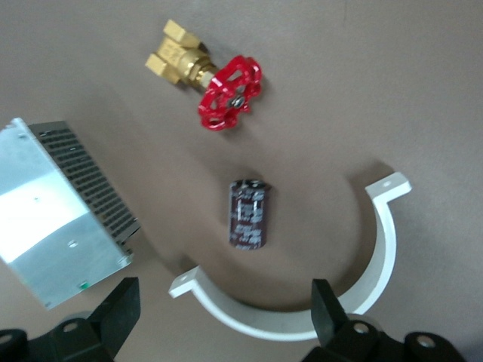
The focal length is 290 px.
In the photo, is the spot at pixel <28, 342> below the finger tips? Yes.
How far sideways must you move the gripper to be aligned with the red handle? Right by 0.3 centimeters.
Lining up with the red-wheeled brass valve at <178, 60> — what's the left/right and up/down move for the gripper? Left by 3.2 centimeters / up by 13.9 centimeters.
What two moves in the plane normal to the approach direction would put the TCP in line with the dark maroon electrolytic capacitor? Right by 1.4 centimeters / up by 5.1 centimeters.
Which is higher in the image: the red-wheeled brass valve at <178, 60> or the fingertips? The red-wheeled brass valve at <178, 60>.
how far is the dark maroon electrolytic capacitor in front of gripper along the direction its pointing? 4.8 centimeters.
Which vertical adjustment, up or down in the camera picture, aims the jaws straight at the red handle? Up.
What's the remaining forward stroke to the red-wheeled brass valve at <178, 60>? 3.5 centimeters.
